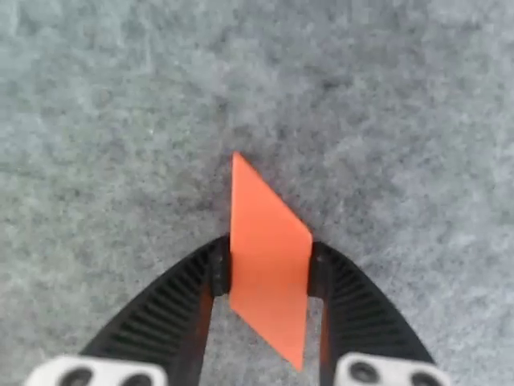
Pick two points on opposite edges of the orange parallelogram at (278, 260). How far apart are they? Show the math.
Real span ~ 2.5 cm
Edge pixels: (231, 259), (309, 262)
Span in the image = sqrt((309 - 231)**2 + (262 - 259)**2) = 78 px
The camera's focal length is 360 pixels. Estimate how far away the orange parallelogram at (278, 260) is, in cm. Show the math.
Depth = focal length * real span / span in the image = 360 * 2.5 / 78 = 11.5 cm
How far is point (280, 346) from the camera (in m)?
0.12
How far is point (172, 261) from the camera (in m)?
0.12
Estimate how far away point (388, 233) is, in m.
0.12
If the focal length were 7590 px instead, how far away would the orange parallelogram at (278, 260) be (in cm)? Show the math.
Depth = focal length * real span / span in the image = 7590 * 2.5 / 78 = 243.3 cm
